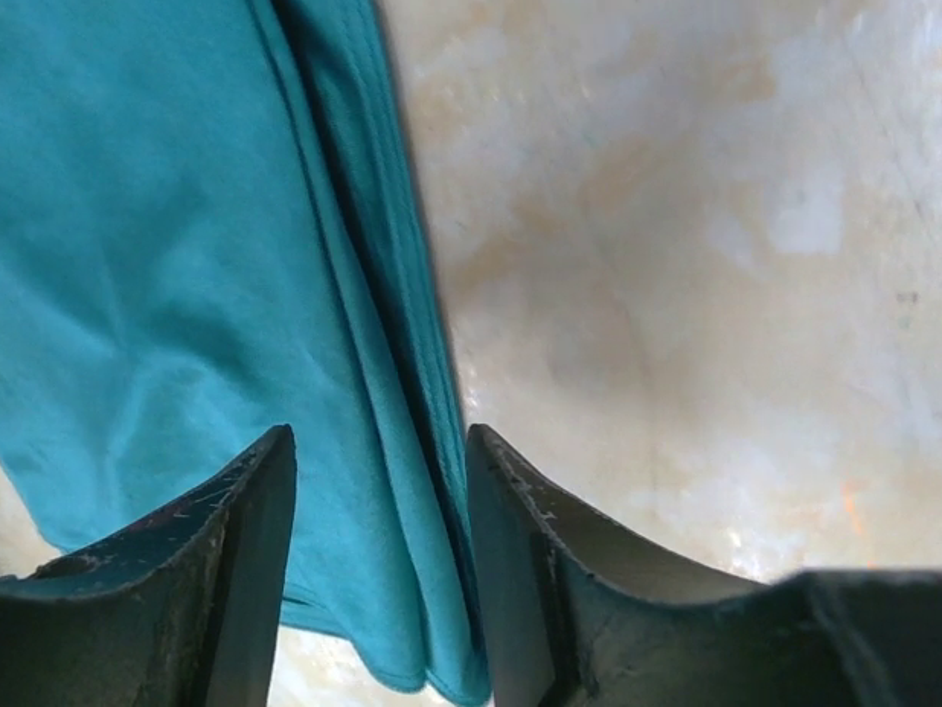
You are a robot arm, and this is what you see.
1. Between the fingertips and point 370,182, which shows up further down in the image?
The fingertips.
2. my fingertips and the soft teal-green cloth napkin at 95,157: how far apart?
Roughly 4.8 inches.
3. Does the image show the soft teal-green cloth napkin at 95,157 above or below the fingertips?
Above.
